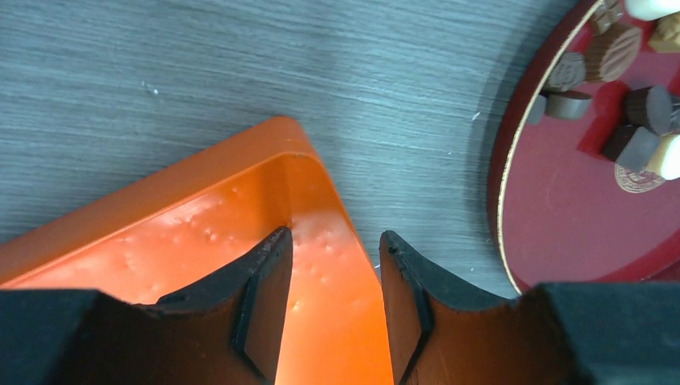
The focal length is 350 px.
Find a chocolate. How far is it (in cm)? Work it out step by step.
Location: (613, 51)
Endpoints: (591, 42), (631, 64)
Apparent size = sqrt((631 - 591)**2 + (64 - 42)**2) = 46 px
Real size ~ 2.7 cm
Depth = focal length * real size / apparent size = 350 * 2.7 / 46 = 20.5 cm
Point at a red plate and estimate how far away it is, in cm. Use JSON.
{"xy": [584, 216], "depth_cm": 27.5}
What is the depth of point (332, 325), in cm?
17.2
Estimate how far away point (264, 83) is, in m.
0.183
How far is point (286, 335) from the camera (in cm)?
16.9
